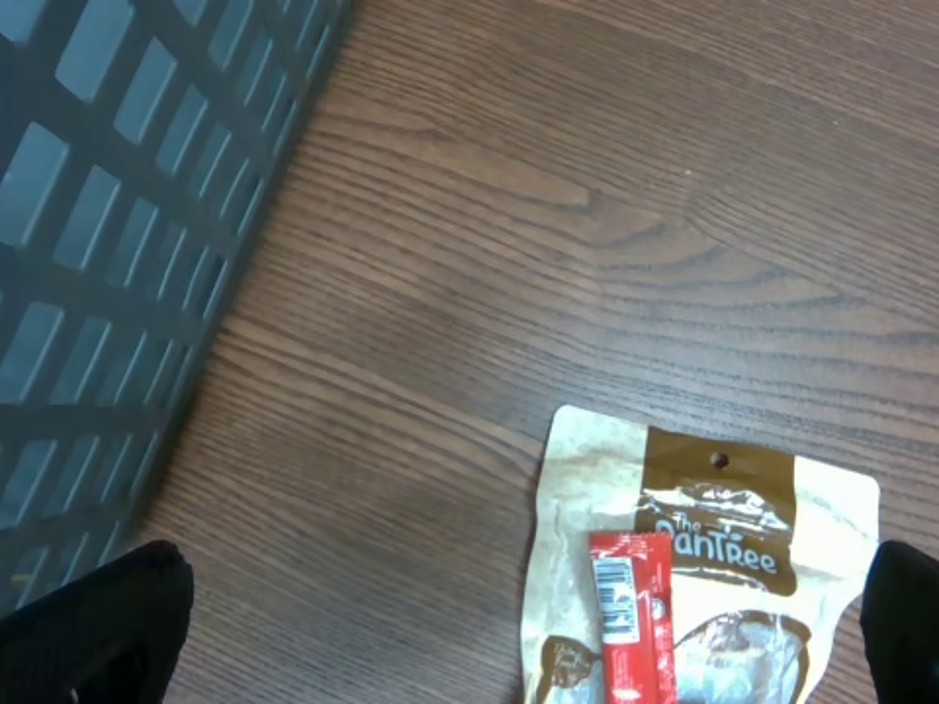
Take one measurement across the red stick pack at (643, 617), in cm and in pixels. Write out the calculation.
Physical span ≈ 2.8 cm
Edges: (601, 619), (669, 617)
Span in the image = √((669 - 601)² + (619 - 617)²) = 68 px
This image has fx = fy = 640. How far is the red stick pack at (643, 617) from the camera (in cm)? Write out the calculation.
Depth = focal length · physical span / span in the image = 640 · 2.8 / 68 = 26.4 cm
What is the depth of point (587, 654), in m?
0.271
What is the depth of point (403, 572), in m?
0.287
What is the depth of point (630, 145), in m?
0.314
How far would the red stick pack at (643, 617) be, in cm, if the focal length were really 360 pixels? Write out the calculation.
Depth = focal length · physical span / span in the image = 360 · 2.8 / 68 = 14.8 cm
